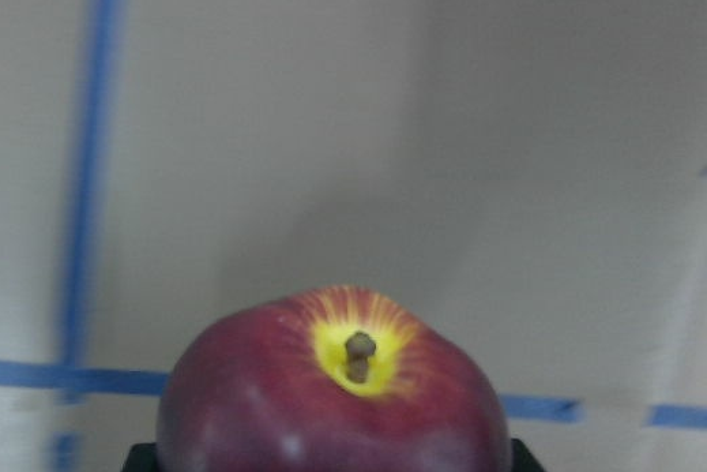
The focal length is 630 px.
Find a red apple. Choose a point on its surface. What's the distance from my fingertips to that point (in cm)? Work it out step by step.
Where the fingertips would meet: at (323, 464), depth ≈ 16.0 cm
Red apple: at (327, 429), depth ≈ 12.9 cm
Ahead = object depth − fingertip depth = 12.9 − 16.0 = -3.1 cm
Right of the fingertips ≈ -0.2 cm
Down from the fingertips ≈ -1.8 cm
Total distance = √(ahead² + right² + down²) = √((-3.1)² + (-0.2)² + (-1.8)²) = 3.6 cm
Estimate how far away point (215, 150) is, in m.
0.233
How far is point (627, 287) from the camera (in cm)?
25.3
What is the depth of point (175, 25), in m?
0.224
